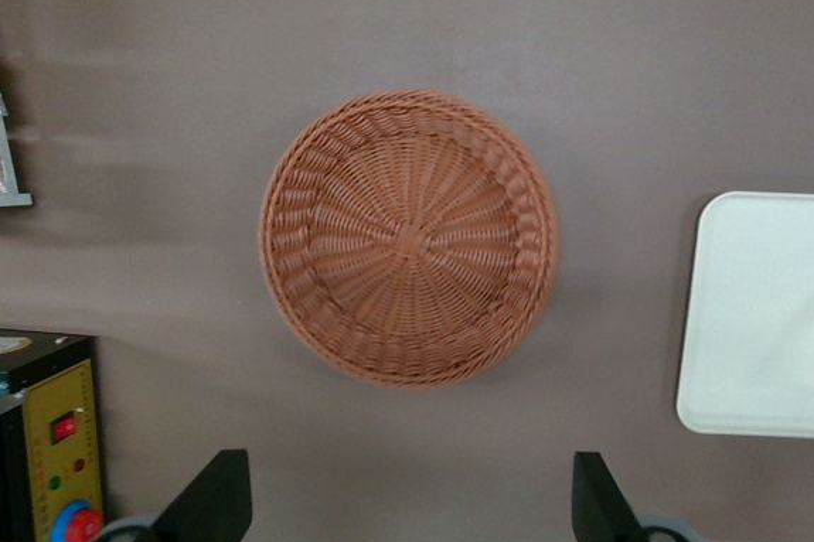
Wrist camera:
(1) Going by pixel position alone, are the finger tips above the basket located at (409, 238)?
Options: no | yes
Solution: no
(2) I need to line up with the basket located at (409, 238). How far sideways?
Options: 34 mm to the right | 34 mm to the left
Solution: 34 mm to the left
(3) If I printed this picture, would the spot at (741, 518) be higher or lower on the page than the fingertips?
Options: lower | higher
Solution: lower
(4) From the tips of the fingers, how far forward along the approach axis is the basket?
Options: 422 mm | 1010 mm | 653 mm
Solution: 422 mm
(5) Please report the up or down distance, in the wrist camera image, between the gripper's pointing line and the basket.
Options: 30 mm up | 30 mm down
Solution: 30 mm up
